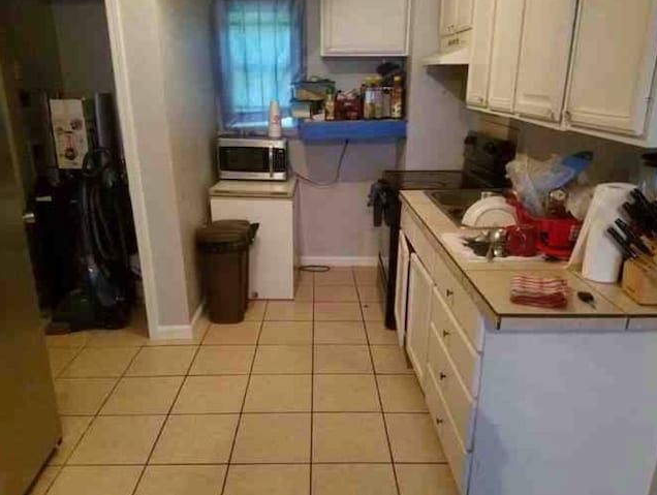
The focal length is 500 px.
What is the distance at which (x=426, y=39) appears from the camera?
10.4ft

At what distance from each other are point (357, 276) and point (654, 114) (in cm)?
281

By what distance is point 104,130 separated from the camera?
3.13m

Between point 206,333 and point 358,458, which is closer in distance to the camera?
point 358,458

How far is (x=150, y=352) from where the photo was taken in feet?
9.30

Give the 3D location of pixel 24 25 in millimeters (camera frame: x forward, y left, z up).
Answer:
(3038, 1832, 1337)

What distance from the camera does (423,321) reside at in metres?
2.25

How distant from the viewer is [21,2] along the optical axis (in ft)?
9.87

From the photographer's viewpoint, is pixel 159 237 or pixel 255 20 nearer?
pixel 159 237

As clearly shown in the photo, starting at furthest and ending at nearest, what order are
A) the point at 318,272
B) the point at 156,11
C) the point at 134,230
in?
the point at 318,272 → the point at 134,230 → the point at 156,11

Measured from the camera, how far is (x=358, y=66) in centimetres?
363

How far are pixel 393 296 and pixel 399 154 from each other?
1.22 metres

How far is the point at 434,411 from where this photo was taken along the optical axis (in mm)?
2014

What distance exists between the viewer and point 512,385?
145cm

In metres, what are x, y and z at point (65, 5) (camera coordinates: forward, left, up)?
(3.24, 1.69, 1.55)

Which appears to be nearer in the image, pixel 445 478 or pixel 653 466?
pixel 653 466

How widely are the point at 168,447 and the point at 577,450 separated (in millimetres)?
1543

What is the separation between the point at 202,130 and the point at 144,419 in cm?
189

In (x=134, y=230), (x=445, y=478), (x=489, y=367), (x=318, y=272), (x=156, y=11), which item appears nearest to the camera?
(x=489, y=367)

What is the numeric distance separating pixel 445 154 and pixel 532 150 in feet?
2.82

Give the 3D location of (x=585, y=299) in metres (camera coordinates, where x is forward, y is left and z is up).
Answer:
(1.41, -0.71, -0.14)

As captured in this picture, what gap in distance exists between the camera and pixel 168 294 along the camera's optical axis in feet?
9.54

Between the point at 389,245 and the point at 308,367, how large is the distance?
0.85 m
